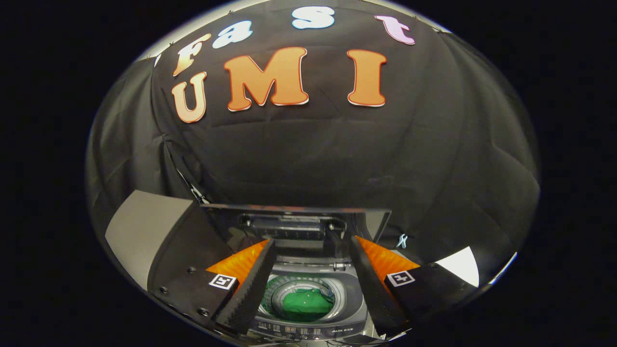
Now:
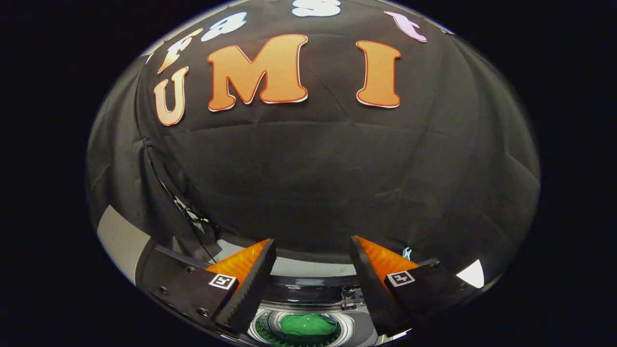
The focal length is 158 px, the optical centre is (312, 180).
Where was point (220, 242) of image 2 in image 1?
[230, 229]
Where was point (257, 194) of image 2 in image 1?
[268, 180]
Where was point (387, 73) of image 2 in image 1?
[373, 77]
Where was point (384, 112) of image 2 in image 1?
[371, 110]
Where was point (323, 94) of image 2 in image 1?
[320, 97]
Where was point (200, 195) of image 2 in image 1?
[216, 183]
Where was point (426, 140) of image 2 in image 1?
[411, 133]
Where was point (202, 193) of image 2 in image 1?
[218, 181]
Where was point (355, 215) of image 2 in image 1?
[351, 198]
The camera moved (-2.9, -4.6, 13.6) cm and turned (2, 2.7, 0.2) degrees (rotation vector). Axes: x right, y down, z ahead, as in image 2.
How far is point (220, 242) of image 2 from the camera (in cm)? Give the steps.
Match in image 1: (230, 229)
Lens distortion: too large to triangulate
Estimated depth ≈ 118.6 cm
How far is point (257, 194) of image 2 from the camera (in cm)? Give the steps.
Match in image 1: (268, 180)
Lens distortion: small
Without the rotation = (268, 180) rotated by (-2, -2.7, -0.2) degrees = (260, 186)
Parallax in y = 186 - 194 = -8 px, too small to triangulate
Estimated depth ≈ 70.6 cm
